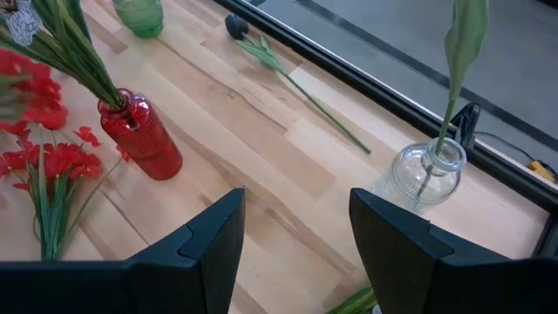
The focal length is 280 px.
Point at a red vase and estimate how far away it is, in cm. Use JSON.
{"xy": [132, 125], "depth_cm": 28.0}
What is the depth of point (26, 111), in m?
0.330
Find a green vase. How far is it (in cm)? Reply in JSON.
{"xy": [144, 17], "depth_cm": 45.8}
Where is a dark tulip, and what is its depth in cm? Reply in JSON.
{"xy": [237, 25], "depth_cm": 46.9}
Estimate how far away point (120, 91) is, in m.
0.265
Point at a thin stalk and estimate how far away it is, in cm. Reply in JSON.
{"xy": [355, 139], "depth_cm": 39.5}
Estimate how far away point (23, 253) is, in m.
0.327
